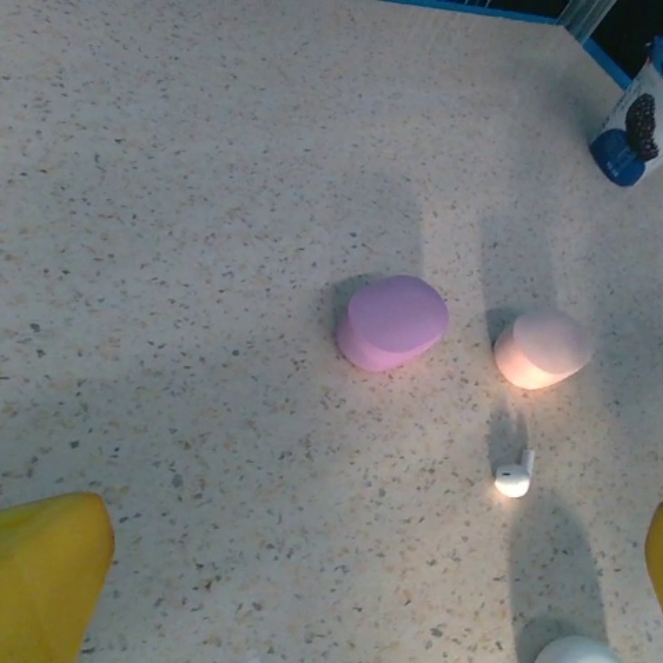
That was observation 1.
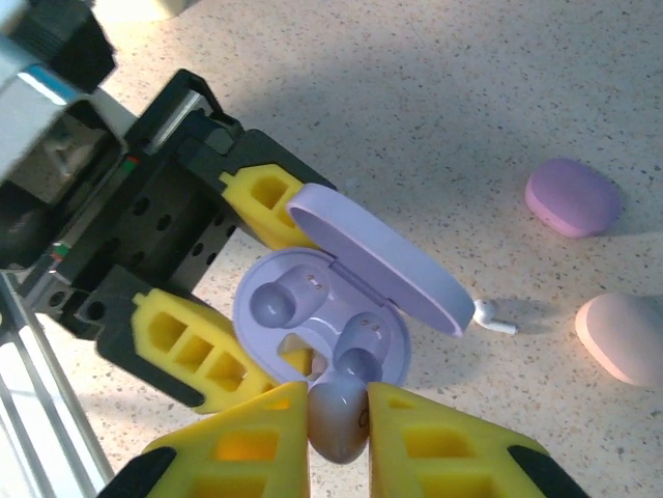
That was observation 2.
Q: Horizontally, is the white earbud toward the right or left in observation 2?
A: Right.
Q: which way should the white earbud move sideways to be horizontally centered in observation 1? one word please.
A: Left.
